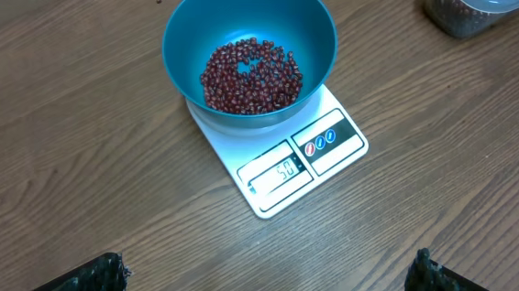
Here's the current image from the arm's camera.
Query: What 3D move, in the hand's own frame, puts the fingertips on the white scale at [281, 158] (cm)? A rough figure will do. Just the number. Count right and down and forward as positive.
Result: [1, 7, 23]
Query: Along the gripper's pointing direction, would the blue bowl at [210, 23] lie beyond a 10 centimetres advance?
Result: yes
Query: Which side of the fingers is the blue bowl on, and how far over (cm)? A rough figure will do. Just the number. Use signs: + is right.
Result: -7
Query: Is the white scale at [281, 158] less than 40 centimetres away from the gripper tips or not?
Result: yes
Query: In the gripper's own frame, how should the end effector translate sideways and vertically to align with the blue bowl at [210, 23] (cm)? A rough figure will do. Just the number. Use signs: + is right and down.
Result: [-7, -7]
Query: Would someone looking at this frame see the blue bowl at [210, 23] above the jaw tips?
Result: yes
